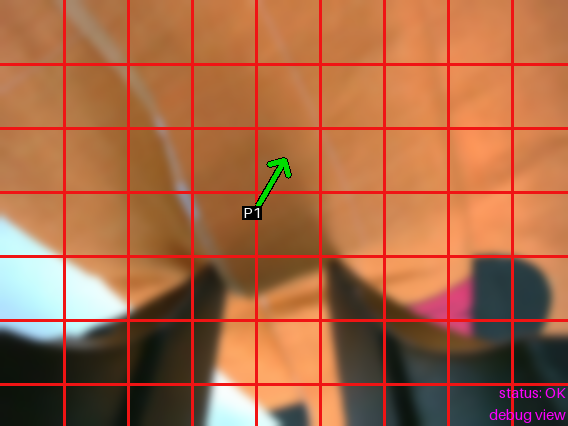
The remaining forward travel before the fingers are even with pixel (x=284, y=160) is 1.0 cm.
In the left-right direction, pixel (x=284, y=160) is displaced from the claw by 0.4 cm right.
